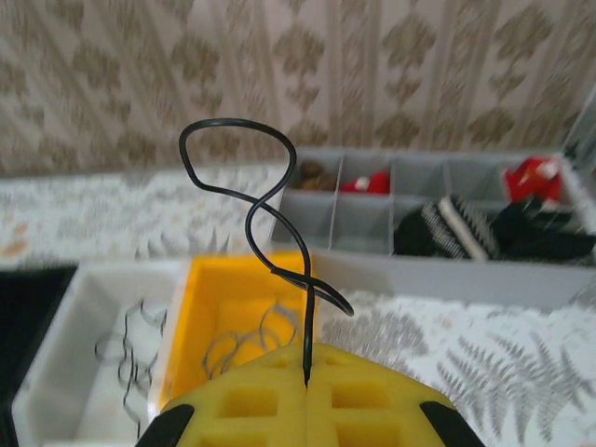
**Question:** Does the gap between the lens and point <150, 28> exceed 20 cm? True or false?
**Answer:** True

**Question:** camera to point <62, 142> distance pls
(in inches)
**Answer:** 23.5 in

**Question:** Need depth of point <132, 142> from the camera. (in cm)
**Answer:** 59.4 cm

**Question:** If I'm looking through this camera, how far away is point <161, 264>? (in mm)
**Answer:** 368 mm

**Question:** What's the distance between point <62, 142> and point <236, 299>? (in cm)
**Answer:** 43.2 cm

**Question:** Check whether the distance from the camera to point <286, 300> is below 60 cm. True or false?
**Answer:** True

